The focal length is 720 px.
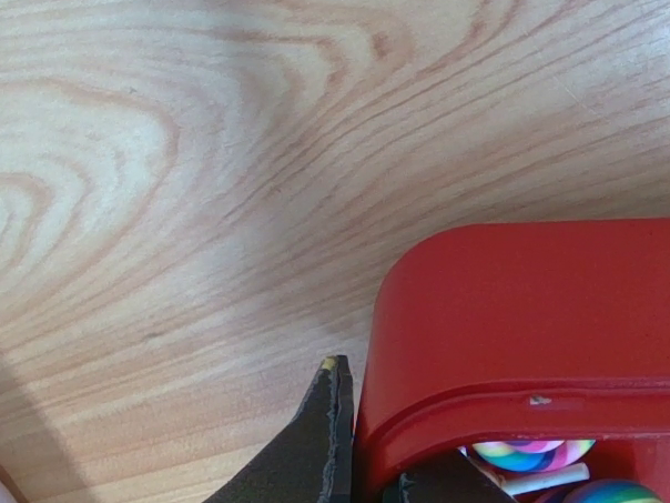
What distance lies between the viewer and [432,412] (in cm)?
9.6

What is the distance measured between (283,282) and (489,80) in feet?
0.198

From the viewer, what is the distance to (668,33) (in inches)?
5.12

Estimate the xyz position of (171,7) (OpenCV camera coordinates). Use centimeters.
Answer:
(-3.0, -4.5, 13.7)

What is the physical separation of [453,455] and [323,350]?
2.91 inches

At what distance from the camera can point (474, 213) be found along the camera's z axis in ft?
0.485

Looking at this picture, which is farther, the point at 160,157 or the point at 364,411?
the point at 160,157

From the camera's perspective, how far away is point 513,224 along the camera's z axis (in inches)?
5.52

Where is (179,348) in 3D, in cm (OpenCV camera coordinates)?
(-3.6, 2.2, 16.8)

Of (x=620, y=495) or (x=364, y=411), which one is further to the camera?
(x=620, y=495)

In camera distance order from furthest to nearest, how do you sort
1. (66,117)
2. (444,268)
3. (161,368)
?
(161,368), (66,117), (444,268)

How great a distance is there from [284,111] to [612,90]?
6.3 centimetres

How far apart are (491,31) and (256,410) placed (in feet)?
0.329

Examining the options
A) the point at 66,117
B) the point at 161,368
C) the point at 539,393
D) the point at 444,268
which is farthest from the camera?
the point at 161,368

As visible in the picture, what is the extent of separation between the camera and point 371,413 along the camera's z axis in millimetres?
101

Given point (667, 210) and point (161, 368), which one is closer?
point (667, 210)

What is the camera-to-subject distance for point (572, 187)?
0.144 m

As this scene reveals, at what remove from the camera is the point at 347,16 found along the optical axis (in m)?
0.135

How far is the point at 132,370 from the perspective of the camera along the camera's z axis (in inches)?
6.76

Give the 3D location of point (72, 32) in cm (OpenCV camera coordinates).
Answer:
(-4.9, -4.1, 14.1)

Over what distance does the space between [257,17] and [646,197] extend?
3.30 inches

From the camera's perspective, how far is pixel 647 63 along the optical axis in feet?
0.435

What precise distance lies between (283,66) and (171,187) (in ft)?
0.114
